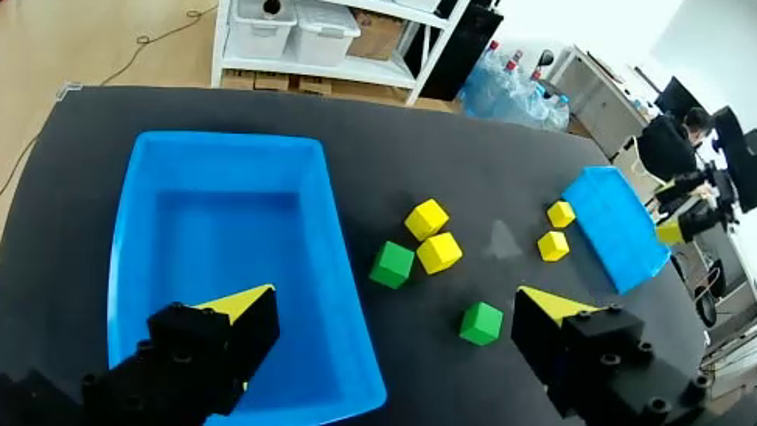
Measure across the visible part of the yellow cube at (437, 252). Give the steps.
Physical span ≈ 4.0 cm
Edges: (421, 263), (454, 242)
Apparent span = √((454 - 421)² + (263 - 242)²) = 39 px
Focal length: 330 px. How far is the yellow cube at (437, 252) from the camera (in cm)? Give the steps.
Depth = focal length · physical span / apparent span = 330 · 4.0 / 39 = 33.8 cm
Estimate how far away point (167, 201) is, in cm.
25.6
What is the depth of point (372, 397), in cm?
16.7
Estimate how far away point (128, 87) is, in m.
0.316
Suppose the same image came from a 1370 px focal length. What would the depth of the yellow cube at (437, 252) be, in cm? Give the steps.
Depth = focal length · physical span / apparent span = 1370 · 4.0 / 39 = 140.5 cm
